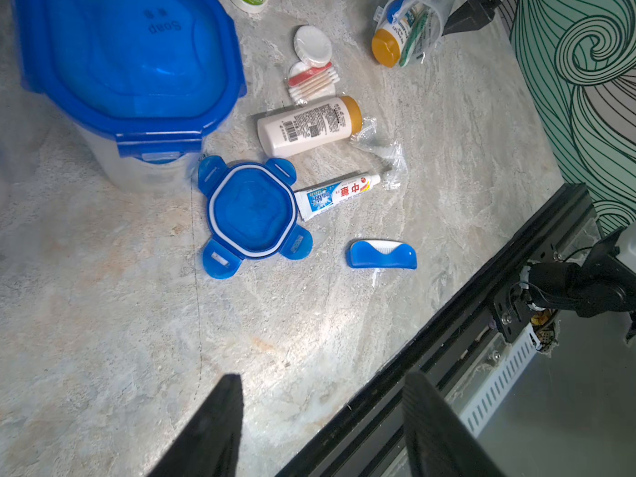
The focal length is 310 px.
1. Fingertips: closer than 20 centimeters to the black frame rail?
No.
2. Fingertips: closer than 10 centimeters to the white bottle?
No.
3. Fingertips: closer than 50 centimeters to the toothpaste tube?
Yes.
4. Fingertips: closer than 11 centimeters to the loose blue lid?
No.
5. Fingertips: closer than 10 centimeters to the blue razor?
No.
